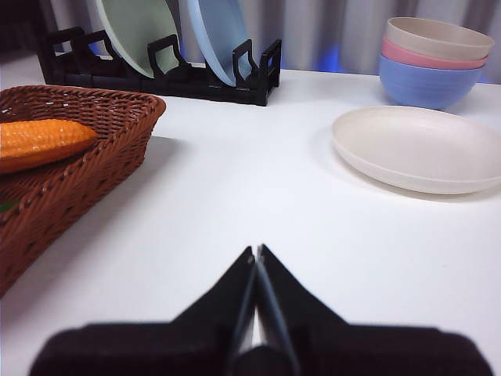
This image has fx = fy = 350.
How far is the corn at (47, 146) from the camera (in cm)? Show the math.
Actual span ≈ 4.3 cm
Opposite edges: (45, 120), (49, 163)
Apparent span = √((49 − 45)² + (163 − 120)²) = 43 px
Depth = focal length × actual span / apparent span = 350 × 4.3 / 43 = 35.0 cm
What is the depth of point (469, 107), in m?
0.584
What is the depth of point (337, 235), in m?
0.308
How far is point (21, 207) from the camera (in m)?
0.221
